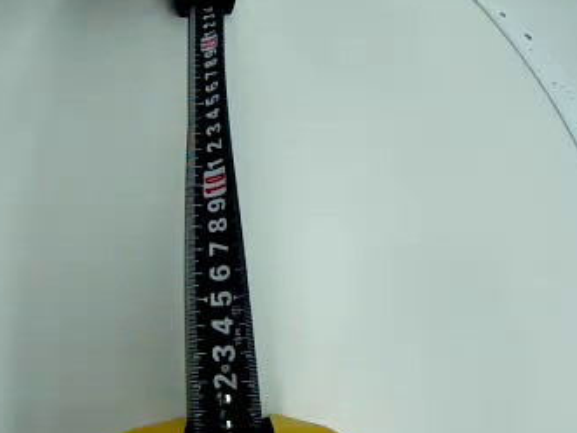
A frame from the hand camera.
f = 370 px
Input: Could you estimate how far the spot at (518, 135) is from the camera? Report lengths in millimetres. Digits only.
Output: 211
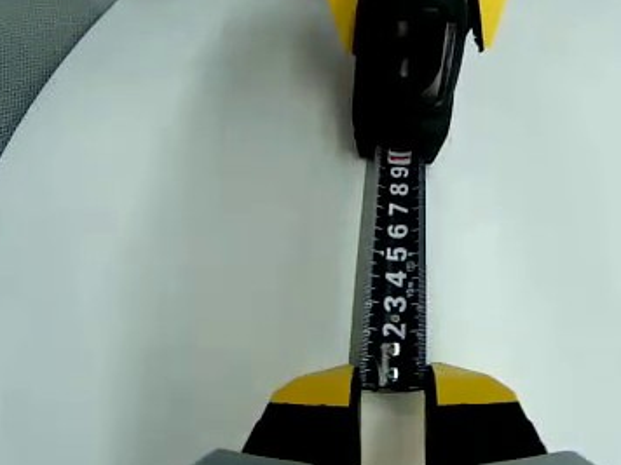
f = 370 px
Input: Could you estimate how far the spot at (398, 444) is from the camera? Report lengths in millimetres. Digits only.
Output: 117
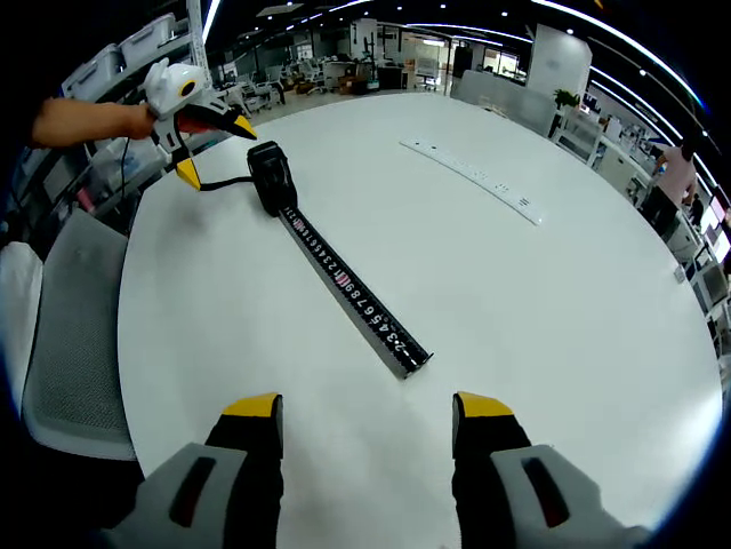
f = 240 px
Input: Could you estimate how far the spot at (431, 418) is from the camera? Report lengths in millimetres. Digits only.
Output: 158
